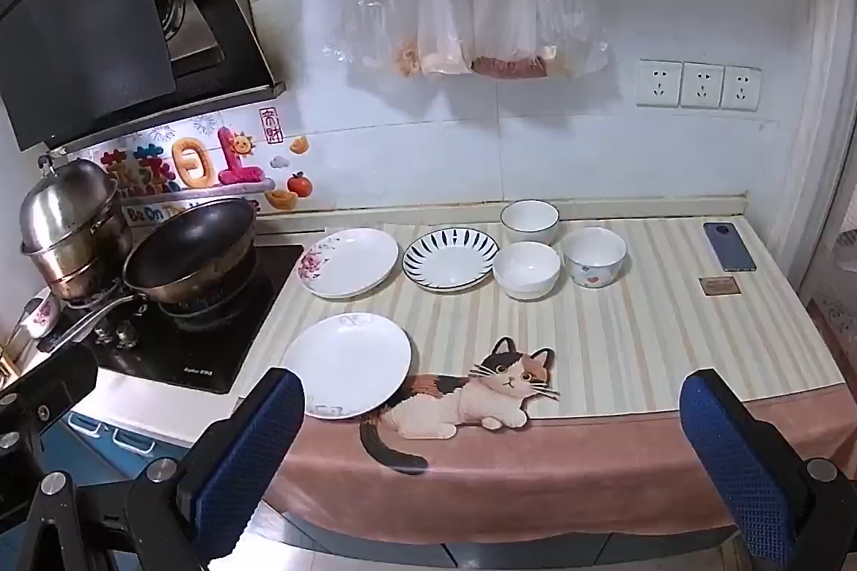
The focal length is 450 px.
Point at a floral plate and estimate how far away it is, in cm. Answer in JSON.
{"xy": [348, 261], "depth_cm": 86.9}
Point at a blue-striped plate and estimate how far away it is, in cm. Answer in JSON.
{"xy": [450, 258], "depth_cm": 85.6}
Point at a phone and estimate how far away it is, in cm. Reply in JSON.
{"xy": [729, 247], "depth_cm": 81.4}
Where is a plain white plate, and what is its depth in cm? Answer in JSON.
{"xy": [345, 363], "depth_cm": 65.3}
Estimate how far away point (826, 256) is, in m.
0.74
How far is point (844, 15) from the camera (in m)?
0.52
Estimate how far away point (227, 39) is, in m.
0.61
